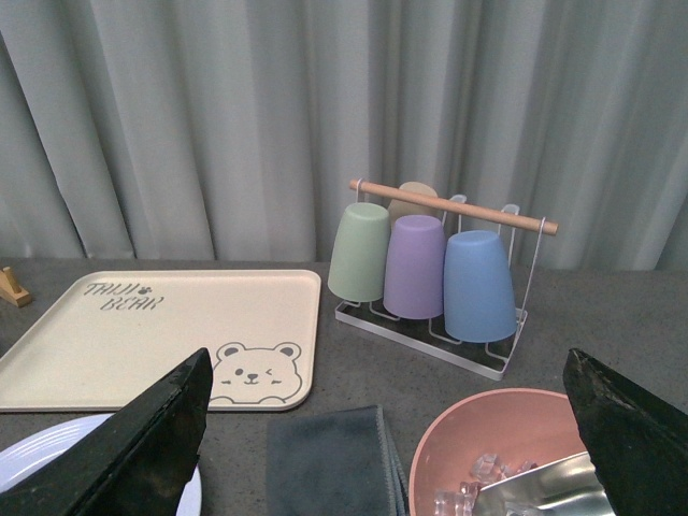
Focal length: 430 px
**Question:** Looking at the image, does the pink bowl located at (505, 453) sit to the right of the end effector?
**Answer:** yep

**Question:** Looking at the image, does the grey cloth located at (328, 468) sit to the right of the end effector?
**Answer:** nope

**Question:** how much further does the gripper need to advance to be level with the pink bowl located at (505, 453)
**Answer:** 15.8 cm

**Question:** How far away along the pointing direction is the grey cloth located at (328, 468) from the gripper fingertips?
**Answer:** 16.7 cm

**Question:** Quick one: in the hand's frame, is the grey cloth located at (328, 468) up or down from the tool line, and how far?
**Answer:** down: 28.6 cm

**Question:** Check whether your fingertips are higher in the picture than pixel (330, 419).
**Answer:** yep

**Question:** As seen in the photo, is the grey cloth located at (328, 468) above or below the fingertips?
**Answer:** below

